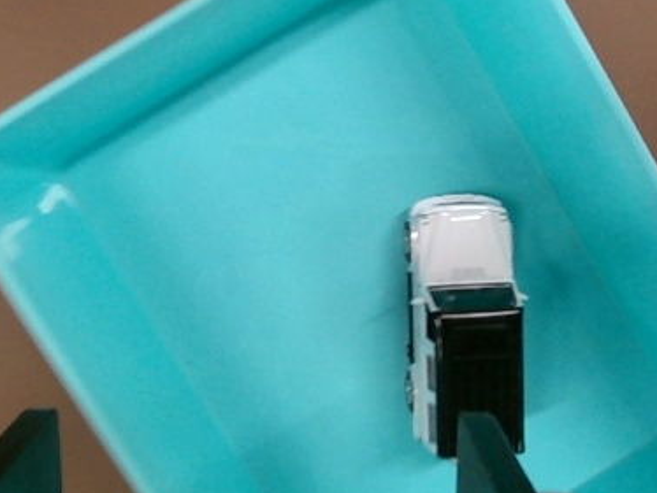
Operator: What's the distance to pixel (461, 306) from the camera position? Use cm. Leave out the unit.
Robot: 32.6
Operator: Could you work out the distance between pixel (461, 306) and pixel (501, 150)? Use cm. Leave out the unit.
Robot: 9.4
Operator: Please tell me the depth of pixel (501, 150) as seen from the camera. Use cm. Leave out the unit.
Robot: 36.5
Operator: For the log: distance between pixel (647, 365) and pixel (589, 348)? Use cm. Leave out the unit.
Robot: 3.4
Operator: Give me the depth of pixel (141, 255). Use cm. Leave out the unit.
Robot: 36.2
